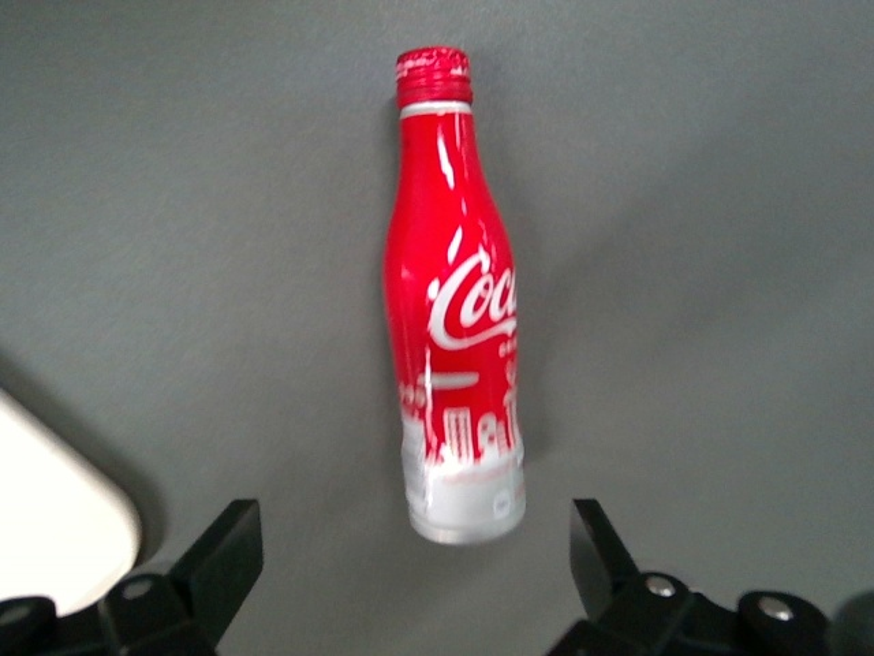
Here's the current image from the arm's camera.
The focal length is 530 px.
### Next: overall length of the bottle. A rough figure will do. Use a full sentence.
Based on the photo, the length of the bottle is estimated at 18 cm.

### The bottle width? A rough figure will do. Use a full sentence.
Edge to edge, the bottle spans 5 cm.

